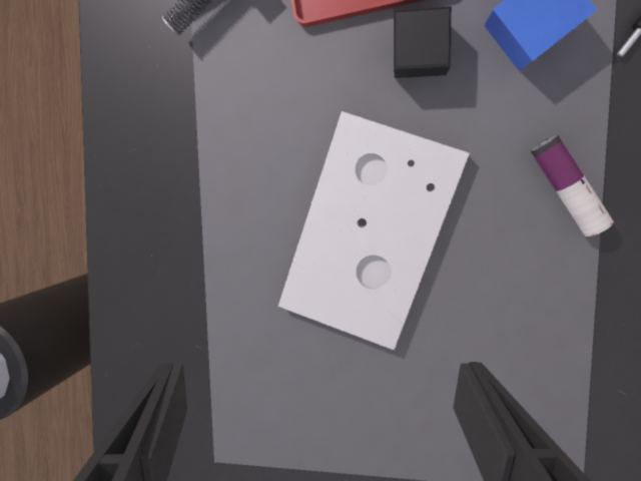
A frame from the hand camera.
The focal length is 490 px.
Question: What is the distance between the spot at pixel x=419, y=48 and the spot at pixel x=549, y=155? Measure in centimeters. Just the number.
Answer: 10.3

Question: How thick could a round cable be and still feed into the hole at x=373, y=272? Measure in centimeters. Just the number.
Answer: 2.4

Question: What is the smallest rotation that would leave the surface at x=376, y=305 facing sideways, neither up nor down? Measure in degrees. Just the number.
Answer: 90

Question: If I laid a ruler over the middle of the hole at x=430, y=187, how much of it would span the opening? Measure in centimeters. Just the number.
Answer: 0.6

